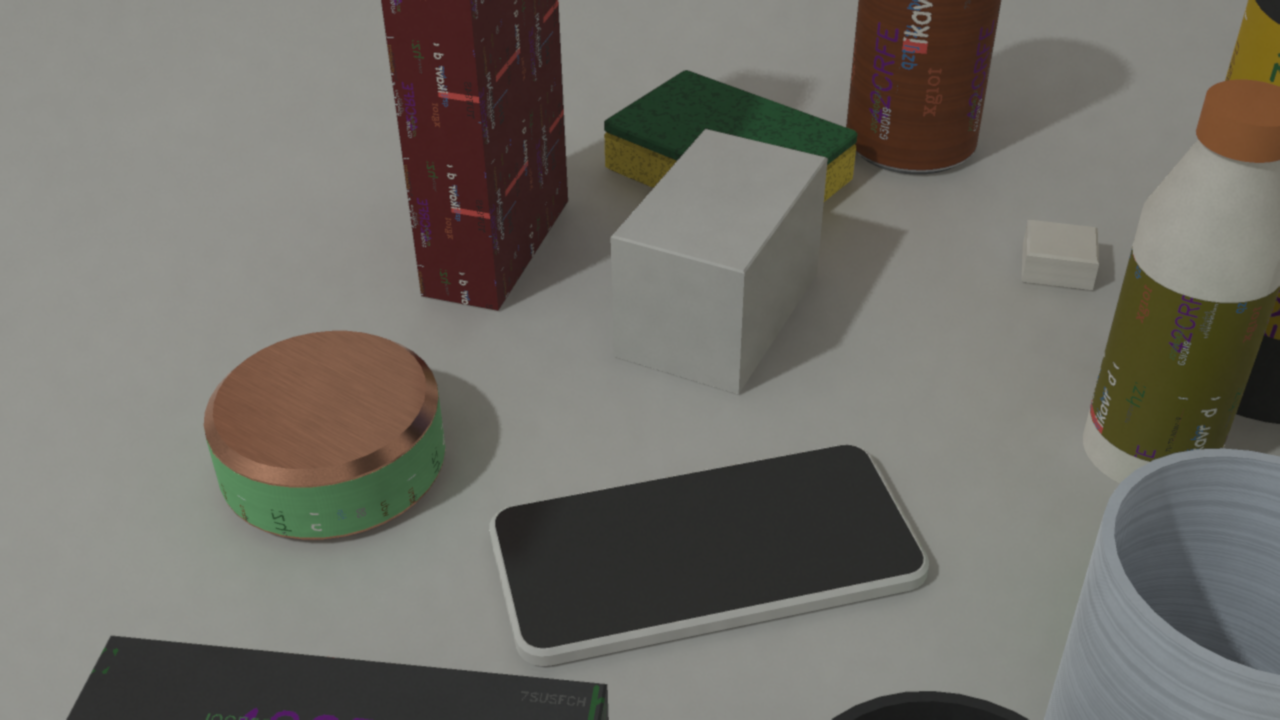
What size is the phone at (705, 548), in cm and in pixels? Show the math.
True size ≈ 14.4 cm
Endpoints: (503, 591), (900, 508)
Size in pixels = √((900 - 503)² + (591 - 508)²) = 406 px
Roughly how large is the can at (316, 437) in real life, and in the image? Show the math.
True size ≈ 8.1 cm
Endpoints: (213, 463), (439, 406)
Size in pixels = √((439 - 213)² + (463 - 406)²) = 233 px
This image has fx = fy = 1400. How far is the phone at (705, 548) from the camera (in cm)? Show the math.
Distance = focal length · true size / size in pixels = 1400 · 14.4 / 406 = 49.7 cm
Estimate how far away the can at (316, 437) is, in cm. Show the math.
Distance = focal length · true size / size in pixels = 1400 · 8.1 / 233 = 48.7 cm
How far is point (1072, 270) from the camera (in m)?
0.608
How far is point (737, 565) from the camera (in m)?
0.481
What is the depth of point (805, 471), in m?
0.516
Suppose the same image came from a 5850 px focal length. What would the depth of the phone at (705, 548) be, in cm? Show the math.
Distance = focal length · true size / size in pixels = 5850 · 14.4 / 406 = 207.5 cm
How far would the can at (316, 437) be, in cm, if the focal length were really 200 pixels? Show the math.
Distance = focal length · true size / size in pixels = 200 · 8.1 / 233 = 7.0 cm
